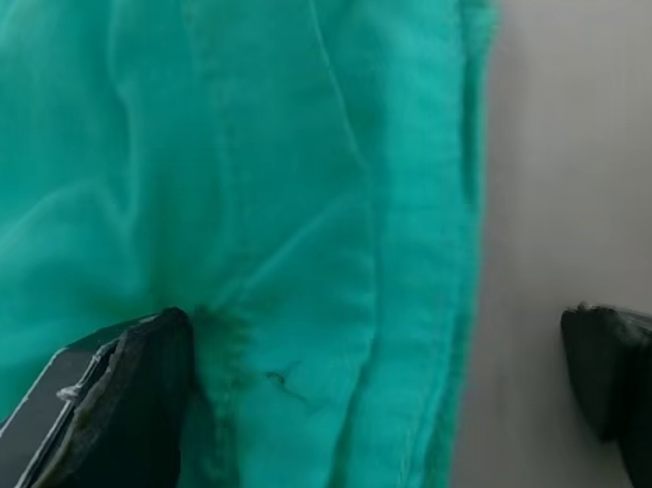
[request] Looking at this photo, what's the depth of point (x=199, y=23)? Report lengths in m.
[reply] 0.10 metres.
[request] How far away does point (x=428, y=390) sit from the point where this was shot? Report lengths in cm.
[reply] 8 centimetres.
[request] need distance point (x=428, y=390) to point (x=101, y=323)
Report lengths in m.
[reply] 0.06 metres.
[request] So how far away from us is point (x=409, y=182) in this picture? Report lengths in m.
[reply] 0.09 metres.
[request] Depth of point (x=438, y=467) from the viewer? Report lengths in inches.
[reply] 3 inches.
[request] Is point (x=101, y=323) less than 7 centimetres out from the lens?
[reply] No.
